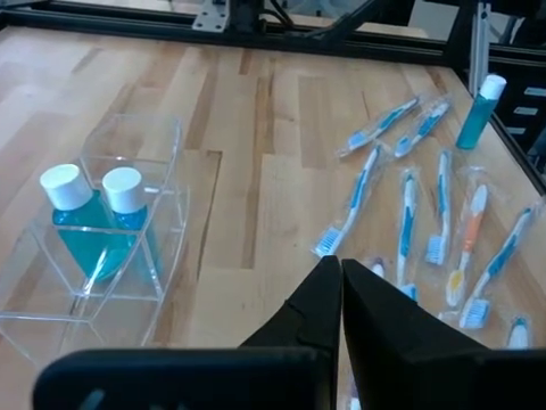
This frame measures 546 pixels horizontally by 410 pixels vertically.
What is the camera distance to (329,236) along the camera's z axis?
0.324m

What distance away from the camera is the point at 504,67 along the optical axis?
61.1 cm

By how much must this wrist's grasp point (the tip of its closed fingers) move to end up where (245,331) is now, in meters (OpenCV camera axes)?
(-0.040, 0.072, 0.160)

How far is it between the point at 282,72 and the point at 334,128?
0.158m

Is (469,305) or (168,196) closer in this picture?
(469,305)

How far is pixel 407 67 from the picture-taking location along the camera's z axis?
60.4 centimetres

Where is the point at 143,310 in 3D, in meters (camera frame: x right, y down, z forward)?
(-0.094, 0.077, 0.278)

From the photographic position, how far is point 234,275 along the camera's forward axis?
302 mm

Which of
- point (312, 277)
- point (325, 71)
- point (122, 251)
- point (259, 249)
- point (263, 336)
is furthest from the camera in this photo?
point (325, 71)

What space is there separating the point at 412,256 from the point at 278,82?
0.333 m

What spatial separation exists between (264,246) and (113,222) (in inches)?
4.76

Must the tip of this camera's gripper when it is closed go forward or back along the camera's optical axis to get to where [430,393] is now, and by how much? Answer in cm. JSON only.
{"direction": "back", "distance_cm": 6.2}

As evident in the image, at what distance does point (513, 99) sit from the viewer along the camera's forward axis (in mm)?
647

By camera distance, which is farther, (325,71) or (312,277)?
(325,71)

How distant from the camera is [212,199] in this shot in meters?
0.362

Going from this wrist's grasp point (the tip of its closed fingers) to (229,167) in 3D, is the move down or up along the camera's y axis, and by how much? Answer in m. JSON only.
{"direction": "up", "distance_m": 0.059}

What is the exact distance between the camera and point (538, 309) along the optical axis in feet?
0.940

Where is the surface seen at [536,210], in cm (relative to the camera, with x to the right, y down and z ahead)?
(28.2, 0.5, 36.8)

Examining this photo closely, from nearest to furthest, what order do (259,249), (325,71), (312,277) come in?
(312,277) → (259,249) → (325,71)

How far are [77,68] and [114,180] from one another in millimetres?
376

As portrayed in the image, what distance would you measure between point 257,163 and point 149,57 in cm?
28.8

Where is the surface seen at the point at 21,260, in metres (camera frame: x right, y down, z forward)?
(-0.196, 0.043, 0.304)

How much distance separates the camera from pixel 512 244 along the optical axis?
0.328 m

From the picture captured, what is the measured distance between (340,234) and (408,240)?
0.065 meters

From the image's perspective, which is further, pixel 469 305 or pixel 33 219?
pixel 33 219

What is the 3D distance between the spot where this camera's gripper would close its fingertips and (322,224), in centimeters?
23.8

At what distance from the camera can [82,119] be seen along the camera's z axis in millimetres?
445
